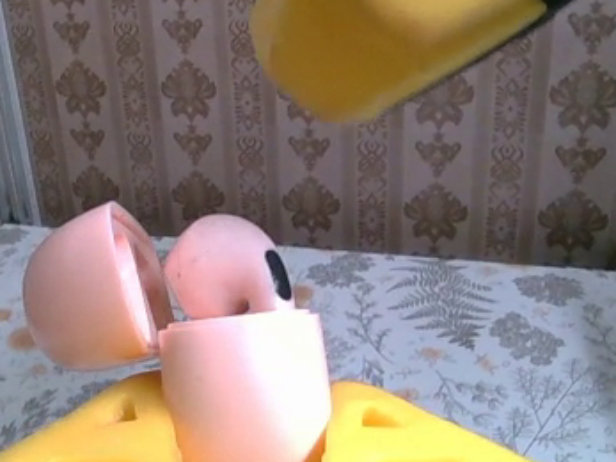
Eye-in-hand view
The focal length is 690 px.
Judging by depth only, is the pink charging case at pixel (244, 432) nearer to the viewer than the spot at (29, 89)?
yes
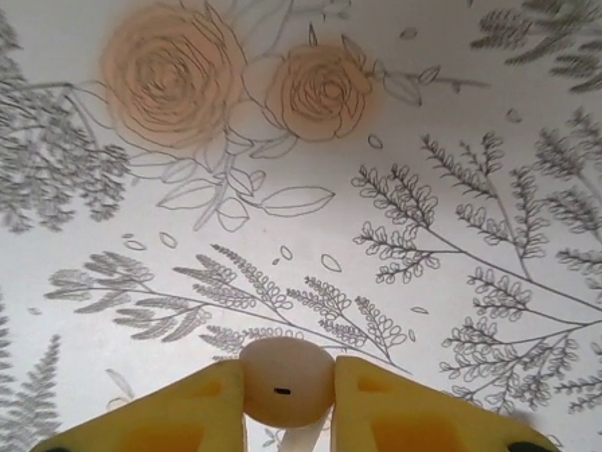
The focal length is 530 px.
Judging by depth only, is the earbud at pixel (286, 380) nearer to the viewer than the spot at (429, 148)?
yes
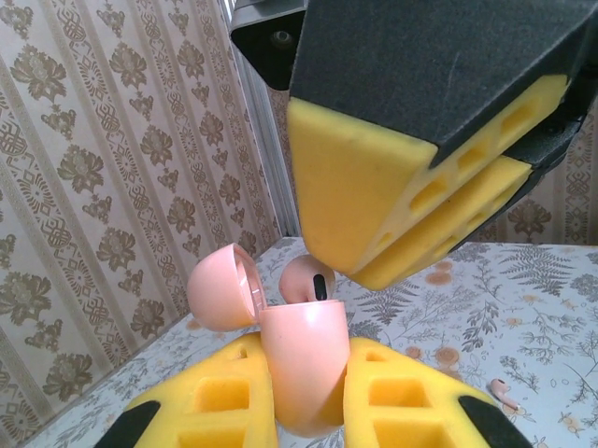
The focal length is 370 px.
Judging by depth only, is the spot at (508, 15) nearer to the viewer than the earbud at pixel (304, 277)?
yes
